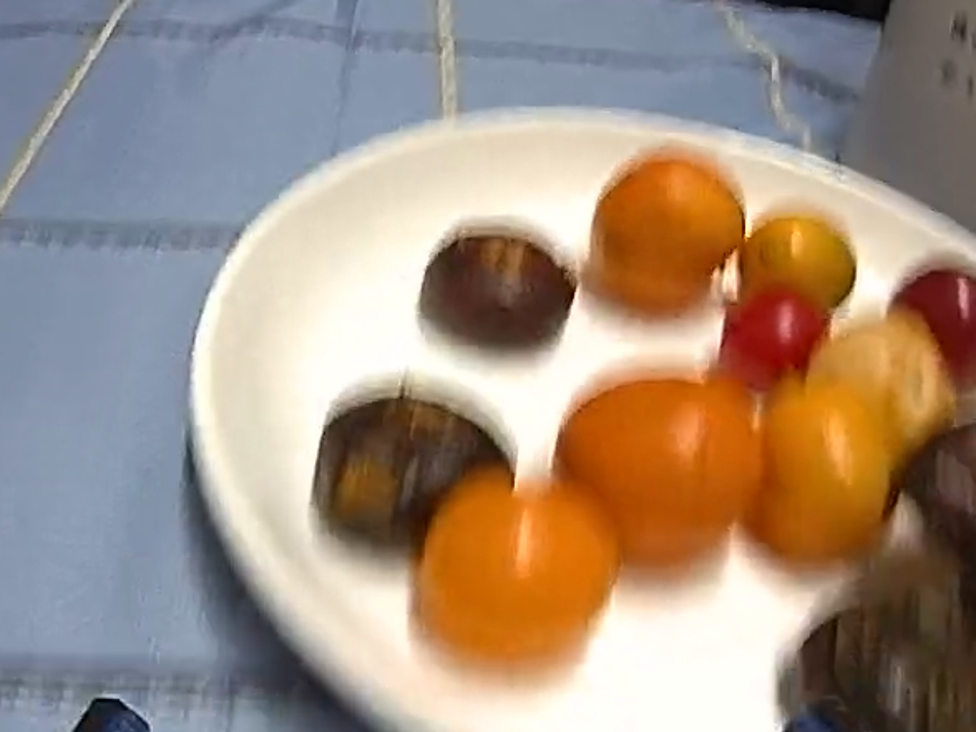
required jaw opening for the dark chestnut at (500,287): 4.0 cm
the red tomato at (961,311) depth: 26.7 cm
